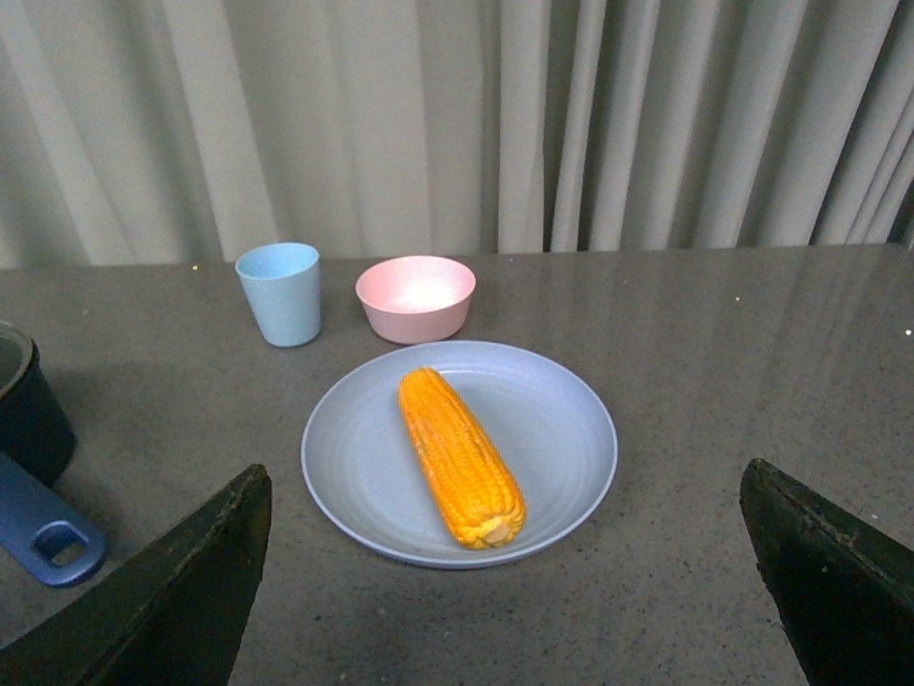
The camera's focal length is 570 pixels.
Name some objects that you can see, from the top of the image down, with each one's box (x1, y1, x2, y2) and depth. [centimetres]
white curtain: [0, 0, 914, 267]; 63.8 cm
light blue cup: [236, 243, 321, 347]; 50.9 cm
pink bowl: [356, 256, 476, 344]; 61.8 cm
dark pot with blue handle: [0, 322, 107, 587]; 27.0 cm
light blue plate: [301, 342, 618, 569]; 43.3 cm
yellow corn cob: [398, 367, 526, 549]; 34.1 cm

